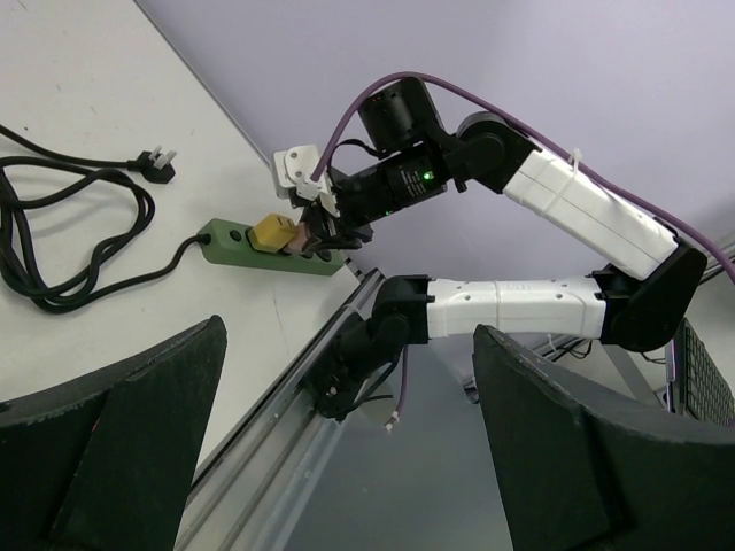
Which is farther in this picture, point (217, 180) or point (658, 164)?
point (658, 164)

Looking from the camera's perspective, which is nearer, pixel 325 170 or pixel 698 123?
pixel 325 170

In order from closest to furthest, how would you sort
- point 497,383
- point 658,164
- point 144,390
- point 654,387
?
point 144,390, point 497,383, point 658,164, point 654,387

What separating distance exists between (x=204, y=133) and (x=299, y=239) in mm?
254

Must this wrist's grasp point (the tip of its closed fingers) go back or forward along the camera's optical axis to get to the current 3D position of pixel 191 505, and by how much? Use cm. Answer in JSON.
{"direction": "forward", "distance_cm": 19.4}

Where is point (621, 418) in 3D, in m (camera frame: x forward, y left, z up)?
(0.073, -0.042, -0.023)

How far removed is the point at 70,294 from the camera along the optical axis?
35.4 cm

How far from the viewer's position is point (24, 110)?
43.6cm

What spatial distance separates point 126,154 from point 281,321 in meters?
0.265

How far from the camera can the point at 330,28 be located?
73.9 centimetres

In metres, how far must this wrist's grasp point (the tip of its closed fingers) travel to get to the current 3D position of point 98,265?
0.309

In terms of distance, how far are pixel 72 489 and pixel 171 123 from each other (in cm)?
64.2

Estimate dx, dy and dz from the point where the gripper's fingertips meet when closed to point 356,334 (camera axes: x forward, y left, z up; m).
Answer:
(0.410, 0.006, -0.052)

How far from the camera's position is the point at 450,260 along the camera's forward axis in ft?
2.699

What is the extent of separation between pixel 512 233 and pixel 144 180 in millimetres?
572

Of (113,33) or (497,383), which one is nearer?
(497,383)

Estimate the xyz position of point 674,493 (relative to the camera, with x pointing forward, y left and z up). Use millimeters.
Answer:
(53, -37, -26)

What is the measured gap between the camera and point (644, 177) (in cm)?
68.8

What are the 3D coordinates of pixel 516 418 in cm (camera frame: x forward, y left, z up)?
(10.6, -3.5, -3.3)

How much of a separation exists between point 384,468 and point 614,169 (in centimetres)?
56.4

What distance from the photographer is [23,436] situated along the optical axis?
6.3cm

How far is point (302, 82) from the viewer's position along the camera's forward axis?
0.782 metres

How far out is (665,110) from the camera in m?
0.651

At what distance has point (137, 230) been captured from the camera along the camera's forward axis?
447 mm

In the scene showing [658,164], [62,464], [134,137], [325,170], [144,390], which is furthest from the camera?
[658,164]

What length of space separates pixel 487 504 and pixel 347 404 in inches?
12.44

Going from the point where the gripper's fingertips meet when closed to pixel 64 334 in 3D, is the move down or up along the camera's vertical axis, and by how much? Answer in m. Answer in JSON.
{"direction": "down", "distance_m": 0.026}
